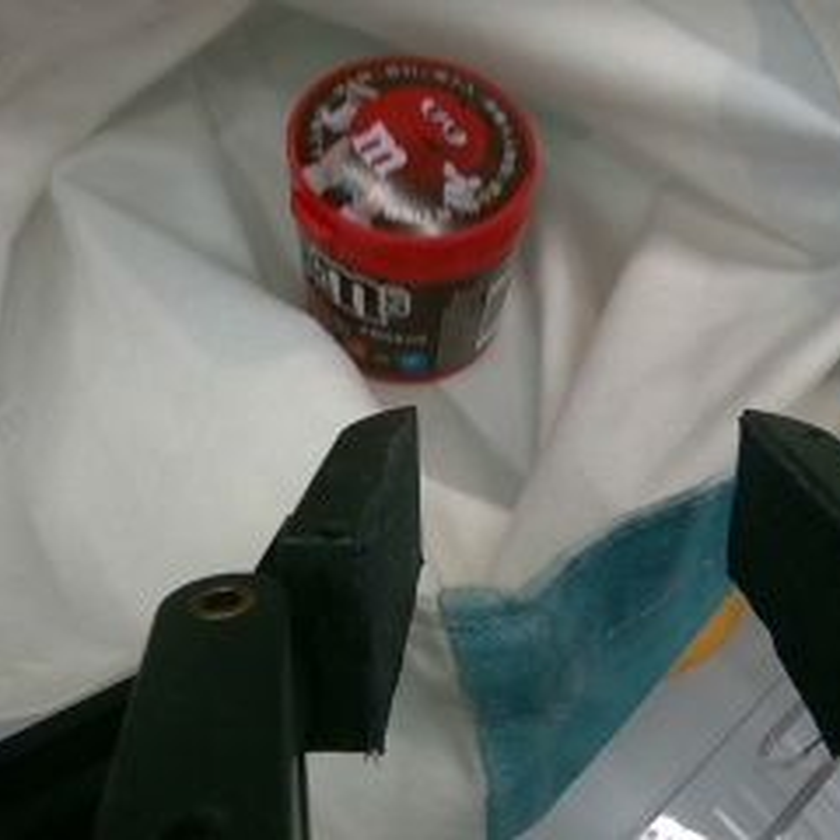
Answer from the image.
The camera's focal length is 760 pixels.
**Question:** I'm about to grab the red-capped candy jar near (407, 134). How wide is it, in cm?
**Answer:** The real width of the red-capped candy jar near (407, 134) is roughly 5.6 cm.

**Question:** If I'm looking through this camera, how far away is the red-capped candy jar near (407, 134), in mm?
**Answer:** The depth of the red-capped candy jar near (407, 134) is 189 mm.

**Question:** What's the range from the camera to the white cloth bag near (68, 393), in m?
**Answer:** The white cloth bag near (68, 393) lies at roughly 0.201 m from the camera.

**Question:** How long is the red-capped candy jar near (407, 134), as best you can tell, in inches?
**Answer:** At its longest, the red-capped candy jar near (407, 134) measures roughly 3.6 in.

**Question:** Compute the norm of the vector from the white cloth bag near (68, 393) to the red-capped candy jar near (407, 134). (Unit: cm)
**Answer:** The estimated distance from the red-capped candy jar near (407, 134) to the white cloth bag near (68, 393) is 11.3 cm.

